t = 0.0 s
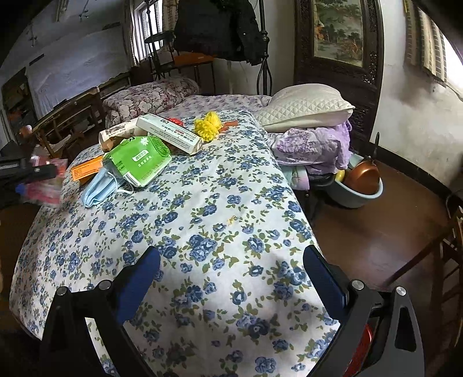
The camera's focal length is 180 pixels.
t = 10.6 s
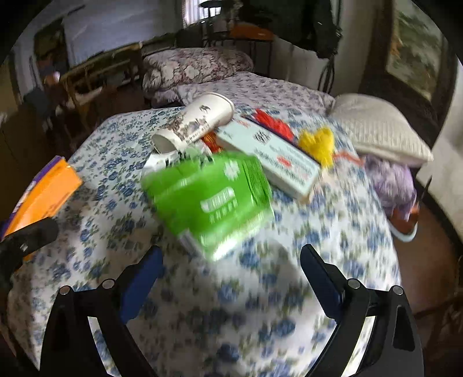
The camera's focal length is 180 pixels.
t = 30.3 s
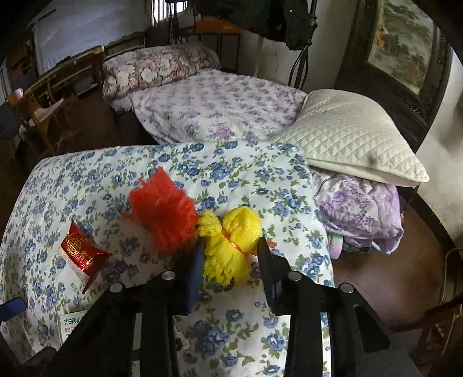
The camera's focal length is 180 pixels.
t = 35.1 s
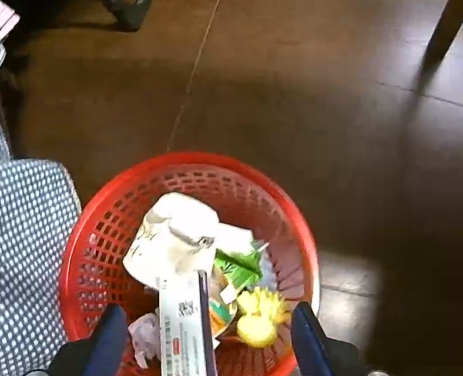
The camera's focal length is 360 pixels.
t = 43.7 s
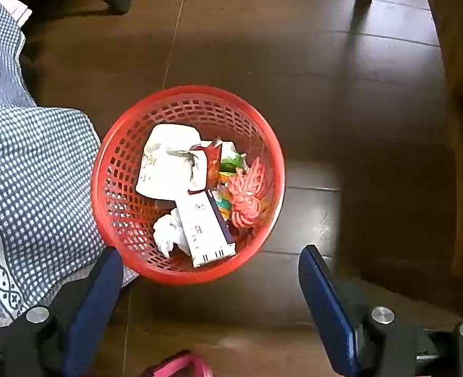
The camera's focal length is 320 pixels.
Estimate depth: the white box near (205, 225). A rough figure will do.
approximately 331 millimetres
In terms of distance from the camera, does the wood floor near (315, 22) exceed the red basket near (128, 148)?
yes
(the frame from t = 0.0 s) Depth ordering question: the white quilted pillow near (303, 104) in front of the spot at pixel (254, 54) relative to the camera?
yes
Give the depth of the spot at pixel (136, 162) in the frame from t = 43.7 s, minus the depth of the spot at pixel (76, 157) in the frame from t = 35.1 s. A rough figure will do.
-132 millimetres
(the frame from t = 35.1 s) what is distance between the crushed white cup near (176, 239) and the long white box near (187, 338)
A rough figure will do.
approximately 92 millimetres
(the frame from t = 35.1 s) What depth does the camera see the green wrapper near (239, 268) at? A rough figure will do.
approximately 329 millimetres
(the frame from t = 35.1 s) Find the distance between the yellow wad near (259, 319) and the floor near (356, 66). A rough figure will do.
approximately 395 millimetres
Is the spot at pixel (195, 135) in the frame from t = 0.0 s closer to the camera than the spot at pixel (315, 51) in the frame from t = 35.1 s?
yes
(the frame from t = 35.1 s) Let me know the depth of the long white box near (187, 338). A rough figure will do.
approximately 262 millimetres
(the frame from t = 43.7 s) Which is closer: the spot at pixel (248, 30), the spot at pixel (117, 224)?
the spot at pixel (117, 224)
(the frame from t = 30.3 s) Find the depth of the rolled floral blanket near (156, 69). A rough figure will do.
approximately 801 millimetres
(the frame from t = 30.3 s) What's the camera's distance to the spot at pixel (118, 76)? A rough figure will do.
approximately 675 millimetres
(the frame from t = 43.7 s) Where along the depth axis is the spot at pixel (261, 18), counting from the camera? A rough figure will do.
approximately 544 millimetres
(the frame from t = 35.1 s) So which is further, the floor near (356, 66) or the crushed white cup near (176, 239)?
the floor
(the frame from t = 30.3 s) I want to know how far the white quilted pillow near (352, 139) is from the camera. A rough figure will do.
approximately 302 millimetres
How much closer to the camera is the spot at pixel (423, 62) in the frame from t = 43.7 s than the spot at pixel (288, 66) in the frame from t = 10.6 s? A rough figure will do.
624 millimetres
